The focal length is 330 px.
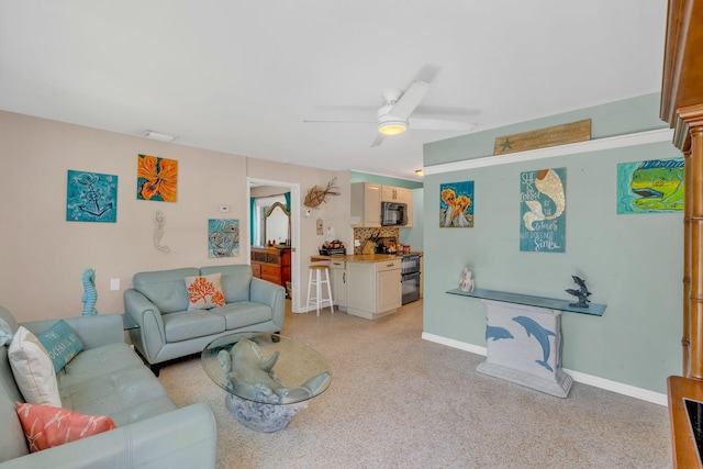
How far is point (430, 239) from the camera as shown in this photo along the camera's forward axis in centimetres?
385

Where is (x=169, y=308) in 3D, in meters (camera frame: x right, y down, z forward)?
(-1.90, 0.77, 3.41)

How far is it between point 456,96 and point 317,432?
8.67 ft

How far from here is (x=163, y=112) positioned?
2.88m

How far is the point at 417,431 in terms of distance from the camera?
2164 mm

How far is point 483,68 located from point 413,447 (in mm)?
2445

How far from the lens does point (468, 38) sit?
1805mm

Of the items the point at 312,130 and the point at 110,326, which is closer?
the point at 110,326

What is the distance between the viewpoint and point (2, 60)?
6.68 feet

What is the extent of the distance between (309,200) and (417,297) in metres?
2.62

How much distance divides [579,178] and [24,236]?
497 centimetres

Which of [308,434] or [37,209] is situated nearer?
[308,434]

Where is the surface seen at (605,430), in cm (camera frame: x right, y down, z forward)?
(169, 130, 217)

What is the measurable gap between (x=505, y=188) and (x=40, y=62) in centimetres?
375

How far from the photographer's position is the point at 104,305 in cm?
340

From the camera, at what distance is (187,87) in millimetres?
2389

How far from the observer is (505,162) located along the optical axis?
10.7 ft

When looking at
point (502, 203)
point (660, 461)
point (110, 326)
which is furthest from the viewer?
point (502, 203)

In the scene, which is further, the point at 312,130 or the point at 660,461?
the point at 312,130

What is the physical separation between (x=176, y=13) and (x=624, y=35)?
7.73 ft

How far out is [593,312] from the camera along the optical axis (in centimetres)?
251

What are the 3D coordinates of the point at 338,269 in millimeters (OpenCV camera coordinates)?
(-203, 564, 5242)

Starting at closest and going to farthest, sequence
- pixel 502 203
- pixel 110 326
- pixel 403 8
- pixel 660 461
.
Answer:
pixel 403 8
pixel 660 461
pixel 110 326
pixel 502 203
